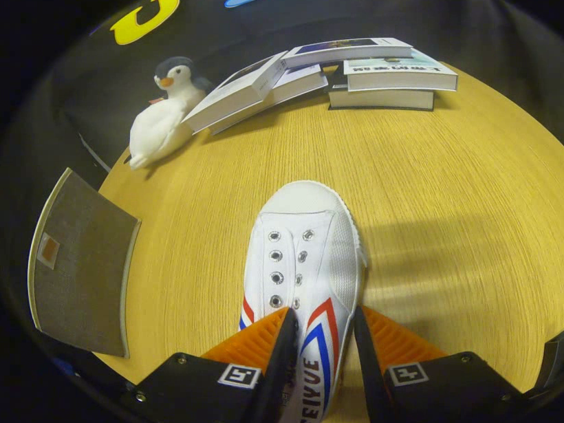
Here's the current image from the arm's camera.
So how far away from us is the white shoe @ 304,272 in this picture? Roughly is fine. about 14 centimetres
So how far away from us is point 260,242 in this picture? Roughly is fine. about 17 centimetres
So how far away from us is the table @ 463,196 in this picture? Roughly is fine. about 16 centimetres
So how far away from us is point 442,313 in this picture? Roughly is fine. about 12 centimetres
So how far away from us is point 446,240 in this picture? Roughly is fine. about 15 centimetres
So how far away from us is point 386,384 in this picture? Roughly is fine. about 5 centimetres
